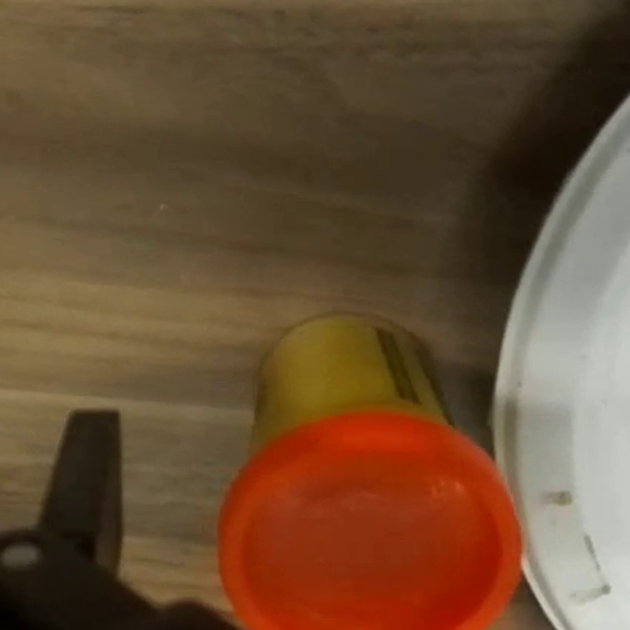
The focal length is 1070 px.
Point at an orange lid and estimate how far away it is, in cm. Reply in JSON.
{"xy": [368, 531], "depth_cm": 17.3}
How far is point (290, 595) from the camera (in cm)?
17.8
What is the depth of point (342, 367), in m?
0.192
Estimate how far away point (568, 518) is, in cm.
21.6
